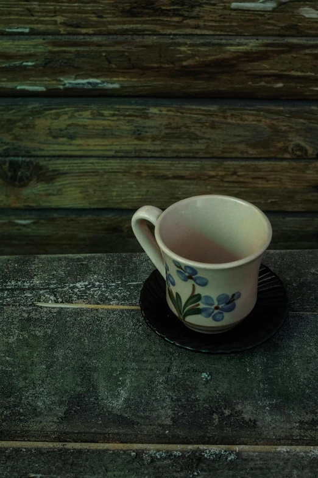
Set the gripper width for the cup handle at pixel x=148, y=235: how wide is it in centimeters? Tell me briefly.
roughly 1.2 cm
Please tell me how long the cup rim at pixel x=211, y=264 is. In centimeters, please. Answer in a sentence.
It's about 7.9 cm long.
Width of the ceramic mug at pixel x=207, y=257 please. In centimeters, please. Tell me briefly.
The ceramic mug at pixel x=207, y=257: about 8.7 cm.
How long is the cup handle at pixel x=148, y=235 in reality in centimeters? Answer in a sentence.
It comes to about 5.7 cm.
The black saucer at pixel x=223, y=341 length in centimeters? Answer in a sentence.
I'd guess 10.7 cm.
